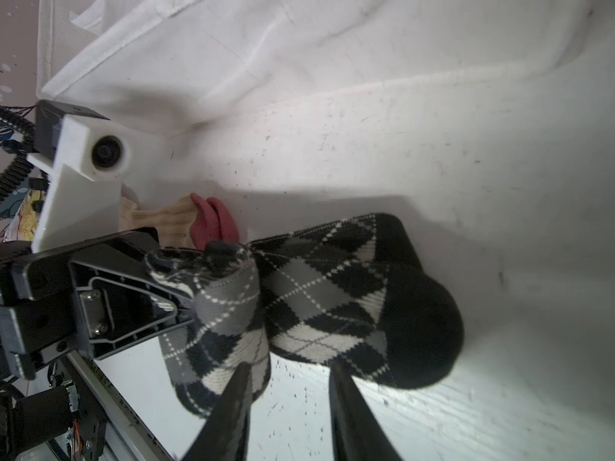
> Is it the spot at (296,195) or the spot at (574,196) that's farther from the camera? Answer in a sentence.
I think the spot at (296,195).
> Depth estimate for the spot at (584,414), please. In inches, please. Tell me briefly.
Looks like 4 in.
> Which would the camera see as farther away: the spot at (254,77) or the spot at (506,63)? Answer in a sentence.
The spot at (254,77) is deeper.
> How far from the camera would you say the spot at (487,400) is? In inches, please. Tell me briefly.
5 in, roughly.
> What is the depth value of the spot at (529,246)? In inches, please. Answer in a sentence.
It's about 5 in away.
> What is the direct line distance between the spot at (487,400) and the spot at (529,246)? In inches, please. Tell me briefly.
Roughly 3 in in a straight line.
